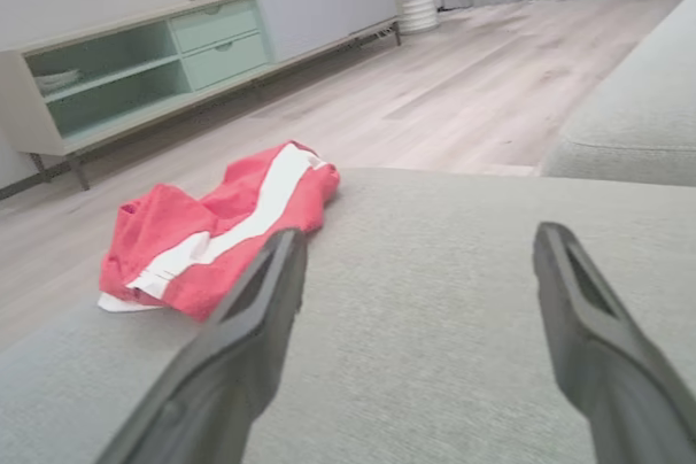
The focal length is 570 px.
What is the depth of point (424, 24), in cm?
352.9
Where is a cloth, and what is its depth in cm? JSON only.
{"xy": [188, 240], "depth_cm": 40.6}
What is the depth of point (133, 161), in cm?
216.6
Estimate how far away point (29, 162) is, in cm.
211.7
